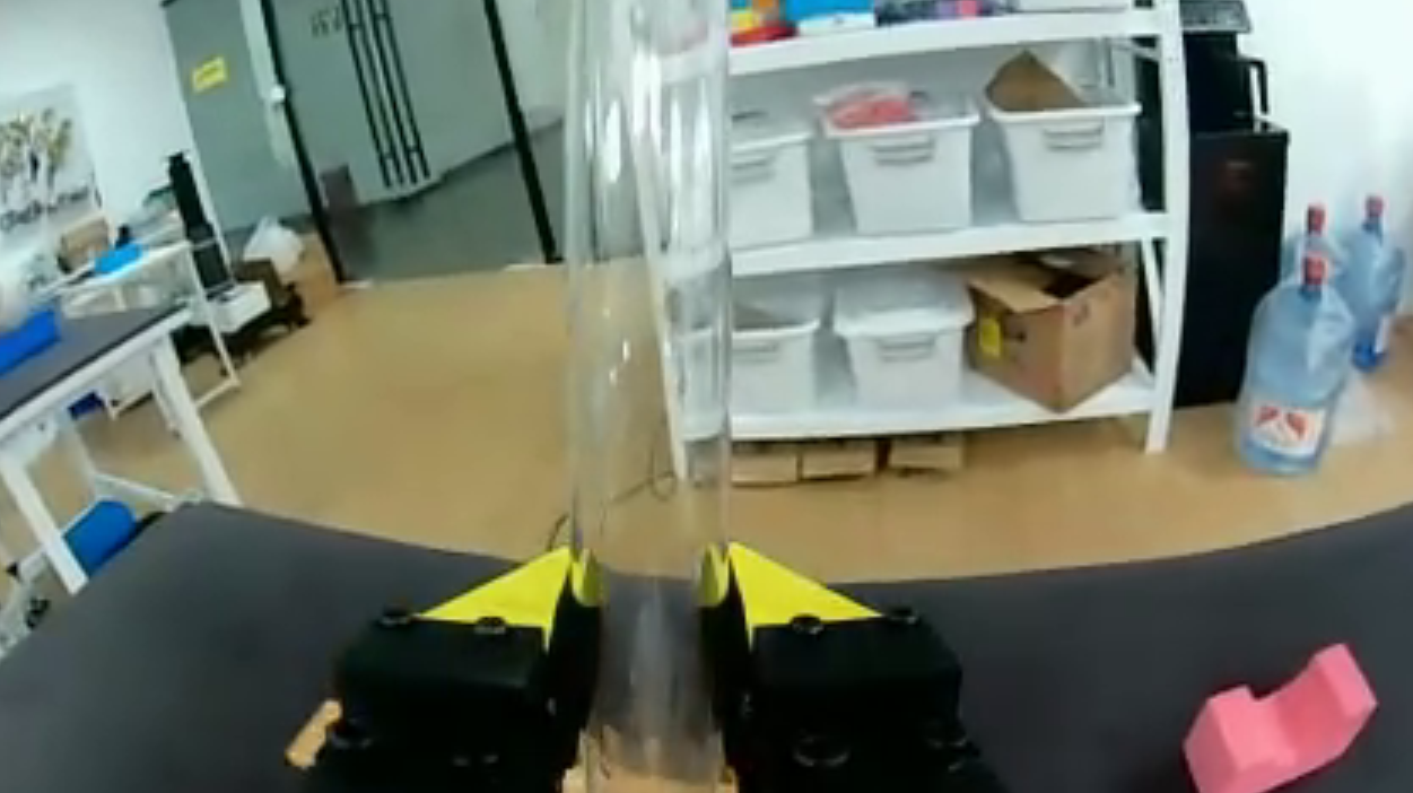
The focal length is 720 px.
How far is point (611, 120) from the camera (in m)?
0.096
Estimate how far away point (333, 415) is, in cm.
249.8
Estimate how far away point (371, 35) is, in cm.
339.2
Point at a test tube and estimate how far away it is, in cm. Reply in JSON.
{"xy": [642, 354], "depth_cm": 9.4}
